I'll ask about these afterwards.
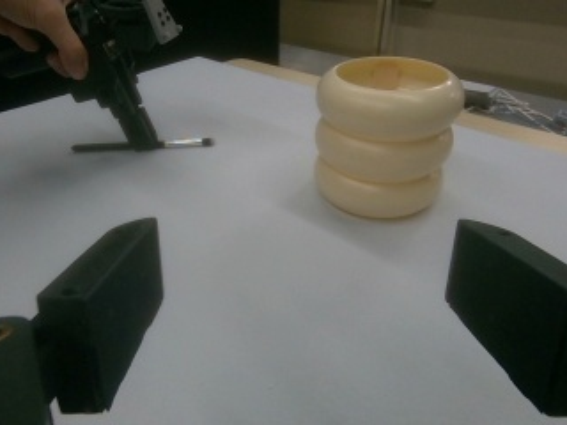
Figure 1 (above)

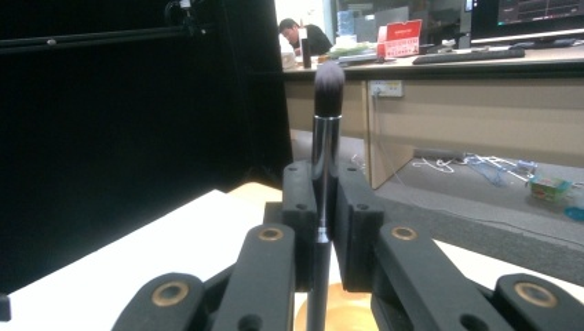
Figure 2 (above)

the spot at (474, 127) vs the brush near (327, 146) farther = The spot at (474, 127).
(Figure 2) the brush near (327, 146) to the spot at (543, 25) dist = 2.169 m.
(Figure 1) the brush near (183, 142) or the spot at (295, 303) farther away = The brush near (183, 142).
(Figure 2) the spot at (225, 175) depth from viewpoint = 1.470 m.
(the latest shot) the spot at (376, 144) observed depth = 1.640 m.
